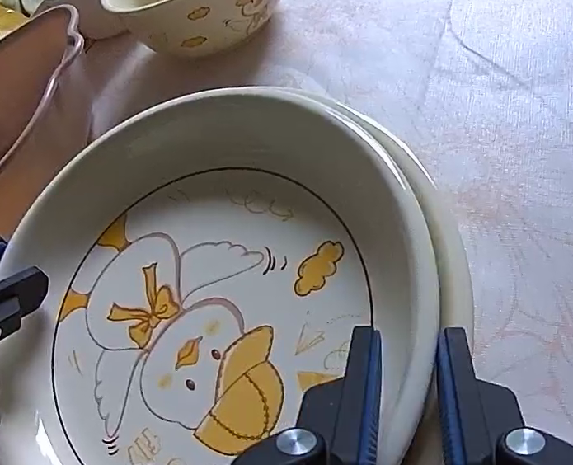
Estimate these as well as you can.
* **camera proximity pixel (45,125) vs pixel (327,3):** Pixel (45,125)
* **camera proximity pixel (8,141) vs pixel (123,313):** Pixel (123,313)
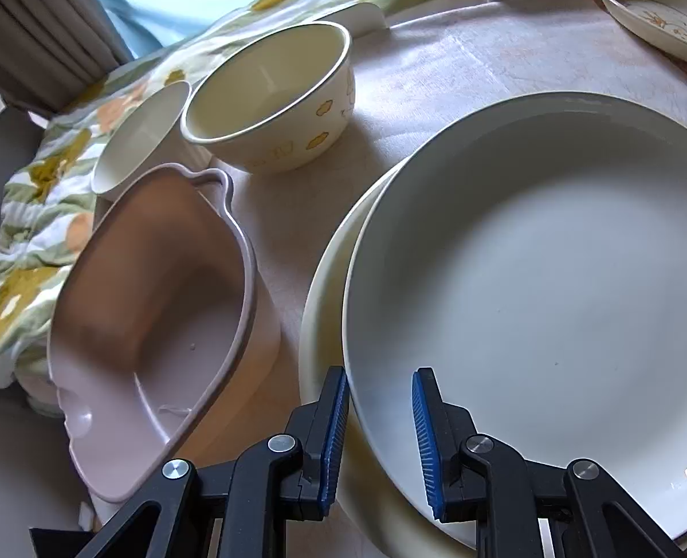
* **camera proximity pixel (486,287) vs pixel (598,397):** Pixel (598,397)
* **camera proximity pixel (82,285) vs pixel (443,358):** Pixel (443,358)
